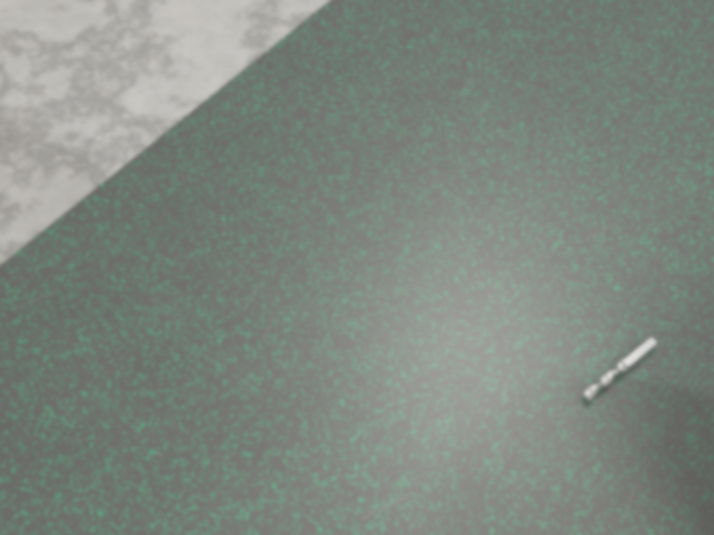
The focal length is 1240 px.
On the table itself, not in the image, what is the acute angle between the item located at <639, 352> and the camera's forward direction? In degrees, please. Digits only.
47
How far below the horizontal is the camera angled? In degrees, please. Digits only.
46
